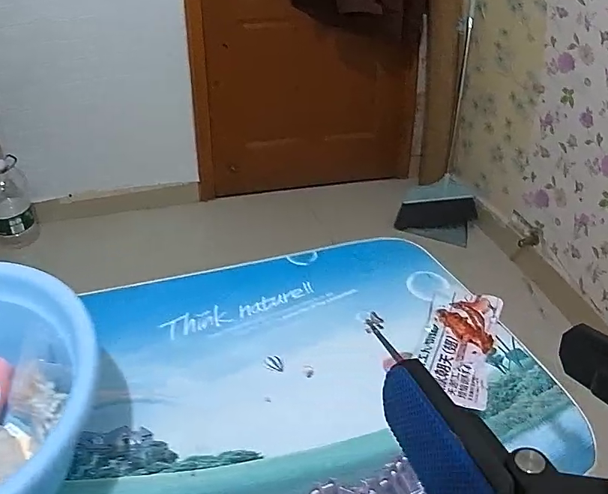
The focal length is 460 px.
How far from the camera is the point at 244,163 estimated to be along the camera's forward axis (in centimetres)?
174.7

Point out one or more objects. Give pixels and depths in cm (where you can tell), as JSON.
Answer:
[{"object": "water bottle", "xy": [13, 205]}, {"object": "small picture-printed table", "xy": [229, 441], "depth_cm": 31.2}]

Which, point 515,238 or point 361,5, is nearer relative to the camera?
point 361,5

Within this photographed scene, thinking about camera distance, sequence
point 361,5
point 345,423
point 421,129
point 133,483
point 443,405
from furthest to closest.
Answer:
1. point 421,129
2. point 361,5
3. point 345,423
4. point 133,483
5. point 443,405

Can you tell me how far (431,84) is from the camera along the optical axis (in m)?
1.70

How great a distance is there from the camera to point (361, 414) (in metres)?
0.34

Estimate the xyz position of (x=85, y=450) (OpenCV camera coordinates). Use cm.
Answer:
(-15.2, 15.3, 28.6)

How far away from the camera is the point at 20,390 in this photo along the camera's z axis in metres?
0.27

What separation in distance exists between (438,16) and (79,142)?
1412 millimetres

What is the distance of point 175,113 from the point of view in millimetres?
1564

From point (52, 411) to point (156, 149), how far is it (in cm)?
149.2

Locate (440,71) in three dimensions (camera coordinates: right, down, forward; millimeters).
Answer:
(547, -643, 1615)

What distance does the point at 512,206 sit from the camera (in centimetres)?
152.4

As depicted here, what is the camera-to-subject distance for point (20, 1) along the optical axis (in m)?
1.14

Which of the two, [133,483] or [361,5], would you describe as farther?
[361,5]

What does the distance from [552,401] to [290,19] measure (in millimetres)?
1505

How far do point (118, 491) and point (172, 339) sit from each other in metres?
0.16

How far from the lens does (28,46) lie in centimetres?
123.7
